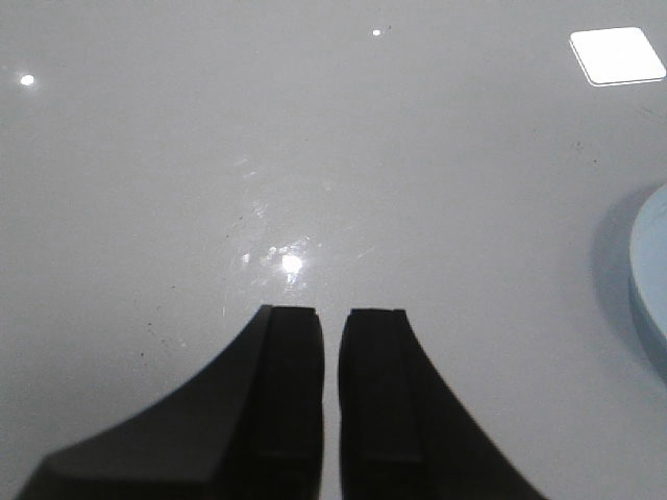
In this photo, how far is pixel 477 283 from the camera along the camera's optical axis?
0.346 metres

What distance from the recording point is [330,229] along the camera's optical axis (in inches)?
14.75

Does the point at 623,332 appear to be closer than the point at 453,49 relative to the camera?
Yes

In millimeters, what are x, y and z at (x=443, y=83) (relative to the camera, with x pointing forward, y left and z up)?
(452, -96, 126)

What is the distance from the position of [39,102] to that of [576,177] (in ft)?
1.509

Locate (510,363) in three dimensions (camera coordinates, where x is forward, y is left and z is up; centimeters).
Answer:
(31.7, -10.8, -8.4)

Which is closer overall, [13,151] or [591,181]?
[591,181]

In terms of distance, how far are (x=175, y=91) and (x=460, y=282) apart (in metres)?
0.302

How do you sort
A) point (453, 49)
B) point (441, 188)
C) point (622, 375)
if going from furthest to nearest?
point (453, 49)
point (441, 188)
point (622, 375)

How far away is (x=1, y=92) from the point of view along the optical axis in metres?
0.471

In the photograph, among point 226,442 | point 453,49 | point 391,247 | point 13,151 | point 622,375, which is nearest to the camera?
point 226,442

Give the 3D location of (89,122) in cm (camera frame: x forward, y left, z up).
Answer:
(44.5, 21.2, 9.0)

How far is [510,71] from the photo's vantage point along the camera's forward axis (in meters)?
0.456

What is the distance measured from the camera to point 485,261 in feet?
1.165

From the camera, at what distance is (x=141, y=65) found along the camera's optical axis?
483 millimetres

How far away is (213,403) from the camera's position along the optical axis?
77mm

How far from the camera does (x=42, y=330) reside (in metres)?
0.341

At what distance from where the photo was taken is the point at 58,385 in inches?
12.63

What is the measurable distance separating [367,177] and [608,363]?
0.672ft

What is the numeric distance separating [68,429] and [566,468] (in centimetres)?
28.7

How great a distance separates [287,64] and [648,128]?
311mm

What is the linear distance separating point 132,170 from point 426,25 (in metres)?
0.303

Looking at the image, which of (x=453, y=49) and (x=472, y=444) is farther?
(x=453, y=49)
